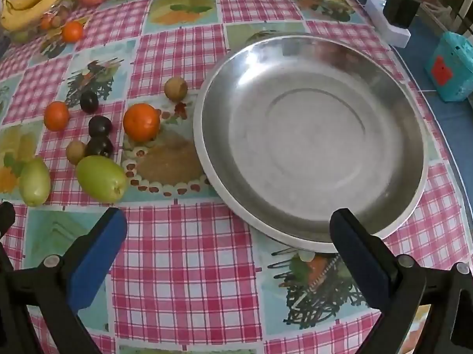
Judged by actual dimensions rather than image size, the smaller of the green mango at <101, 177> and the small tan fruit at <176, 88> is the small tan fruit.
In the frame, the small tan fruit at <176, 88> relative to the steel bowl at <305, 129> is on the left.
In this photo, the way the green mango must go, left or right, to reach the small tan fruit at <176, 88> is right.
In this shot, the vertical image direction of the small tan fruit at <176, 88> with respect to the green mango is up.
